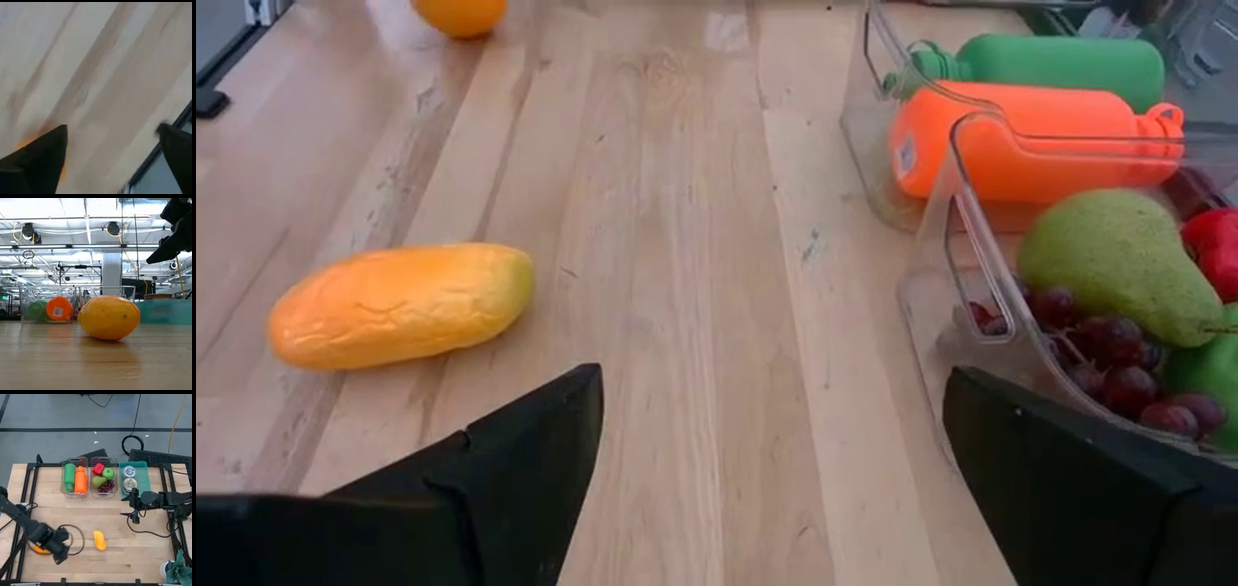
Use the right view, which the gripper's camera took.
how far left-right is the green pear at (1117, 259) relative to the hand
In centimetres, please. 18 to the right
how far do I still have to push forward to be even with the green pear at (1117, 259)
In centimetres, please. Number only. 15
